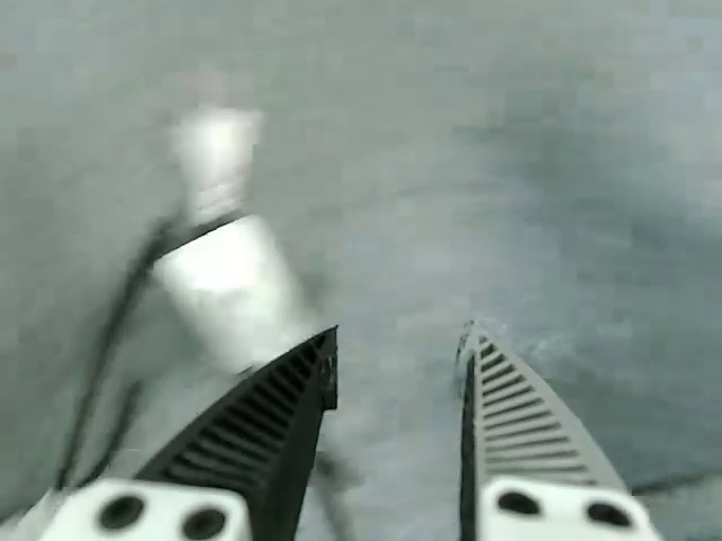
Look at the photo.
**nearer the camera? the spot at (x=306, y=382) or the spot at (x=701, y=381)**
The spot at (x=306, y=382).

